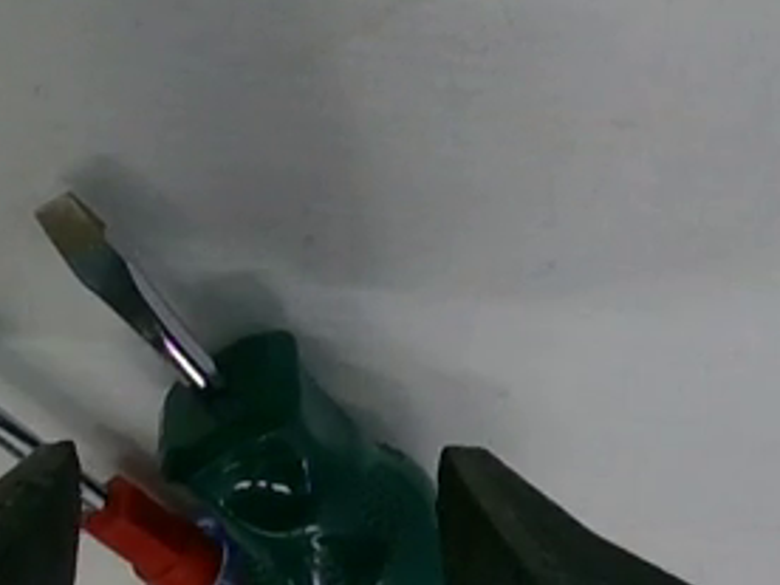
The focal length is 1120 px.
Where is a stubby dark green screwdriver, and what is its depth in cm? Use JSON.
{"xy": [326, 510], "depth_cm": 16.2}
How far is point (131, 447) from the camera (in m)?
0.183
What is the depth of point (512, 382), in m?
0.187
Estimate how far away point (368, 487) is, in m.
0.167
